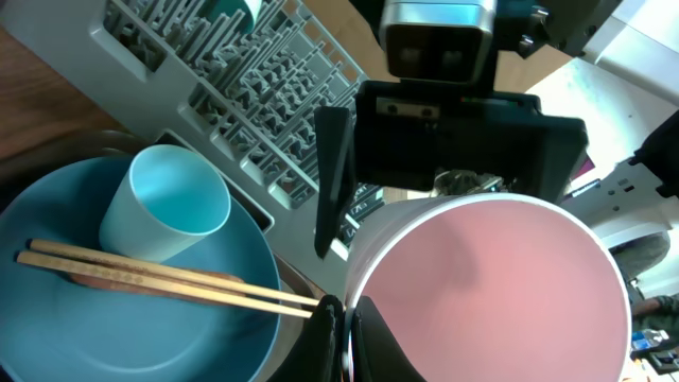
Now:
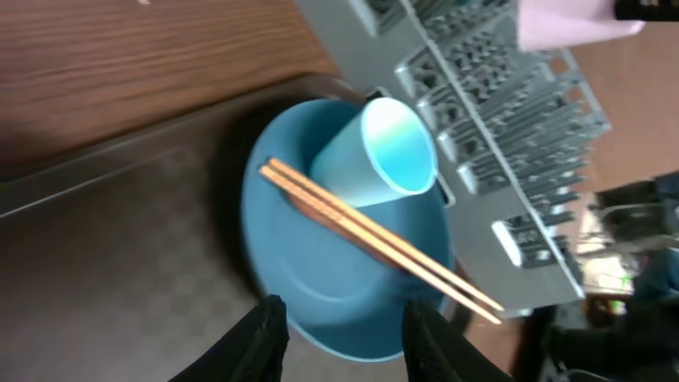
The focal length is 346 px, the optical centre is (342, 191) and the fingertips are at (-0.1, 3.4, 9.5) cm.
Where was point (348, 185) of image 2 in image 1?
[142, 243]
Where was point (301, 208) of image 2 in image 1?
[91, 283]
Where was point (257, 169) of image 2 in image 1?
[14, 258]
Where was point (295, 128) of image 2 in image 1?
[59, 199]
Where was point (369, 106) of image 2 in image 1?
[134, 161]
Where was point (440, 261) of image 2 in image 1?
[268, 285]
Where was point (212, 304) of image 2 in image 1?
out of view
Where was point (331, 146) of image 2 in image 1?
[111, 209]
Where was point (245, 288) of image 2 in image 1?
out of view
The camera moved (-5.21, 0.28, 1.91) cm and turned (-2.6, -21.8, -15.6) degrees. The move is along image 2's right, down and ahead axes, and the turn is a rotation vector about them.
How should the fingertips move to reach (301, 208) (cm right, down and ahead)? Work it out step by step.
Match in image 1: (91, 283)
Lens distortion: small
Without the rotation = (91, 283) rotated by (2.6, 21.8, 15.6) degrees = (244, 210)
Disparity in x = 244 − 301 = -57 px
Pixels from centre = 244 − 342 = -98 px
Depth = (focal length × move right − pixels from centre × move ahead) / disparity = (346 × (-5.21) − (-98) × 1.91) / (-57) = (-1802.66 − (-187.18)) / (-57) = -1615.48 / (-57) = 28.3 cm
Right of the camera = (x − centre x) × depth / focal length = (301 − 342) × 28.3 / 346 = -3.4 cm
Down from the camera = (y − centre y) × depth / focal length = (208 − 191) × 28.3 / 346 = 1.4 cm
From the fingertips = (right, down, depth) − fingertips = (-3.4, 1.4, 28.3) − (-0.1, 3.4, 9.5) = (-3.3, -2.0, 18.8) cm
Would closing now pinch that exact spot? no
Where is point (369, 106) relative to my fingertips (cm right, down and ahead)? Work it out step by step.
Match in image 1: (134, 161)
Lens distortion: small
Without the rotation = (134, 161) rotated by (2.6, 21.8, 15.6) degrees = (299, 118)
Disparity in x = 299 − 369 = -70 px
Pixels from centre = 299 − 342 = -43 px
Depth = (focal length × move right − pixels from centre × move ahead) / disparity = (346 × (-5.21) − (-43) × 1.91) / (-70) = (-1802.66 − (-82.13)) / (-70) = -1720.53 / (-70) = 24.6 cm
Right of the camera = (x − centre x) × depth / focal length = (369 − 342) × 24.6 / 346 = 1.9 cm
Down from the camera = (y − centre y) × depth / focal length = (106 − 191) × 24.6 / 346 = -6.0 cm
From the fingertips = (right, down, depth) − fingertips = (1.9, -6.0, 24.6) − (-0.1, 3.4, 9.5) = (2.0, -9.4, 15.1) cm
Would closing now pinch that exact spot? no
